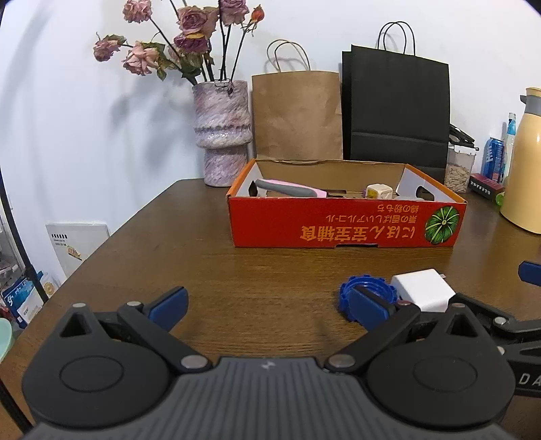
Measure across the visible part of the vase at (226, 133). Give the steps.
True size: about 12.2 cm
Edges: (195, 136), (251, 131)
Size in pixels = sqrt((251 - 195)^2 + (136 - 131)^2) = 56 px
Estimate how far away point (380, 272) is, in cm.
26.5
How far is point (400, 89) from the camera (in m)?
0.433
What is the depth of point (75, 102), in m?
0.577
